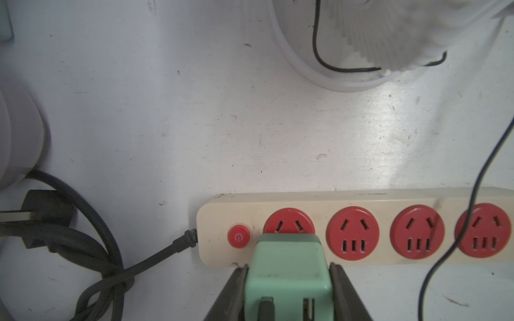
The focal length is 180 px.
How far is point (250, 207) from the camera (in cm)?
12.5
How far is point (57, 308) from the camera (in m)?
0.173
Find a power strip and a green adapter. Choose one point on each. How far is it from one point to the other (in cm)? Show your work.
Power strip: at (233, 217), depth ≈ 12.6 cm
Green adapter: at (288, 276), depth ≈ 7.6 cm
Offset across the image ≈ 3.4 cm
Depth offset = 12.6 - 7.6 = 5.0 cm
Straight-line distance = √(offset across the image² + depth offset²) = √(3.4² + 5.0²) = 6.0 cm
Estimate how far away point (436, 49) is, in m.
0.066
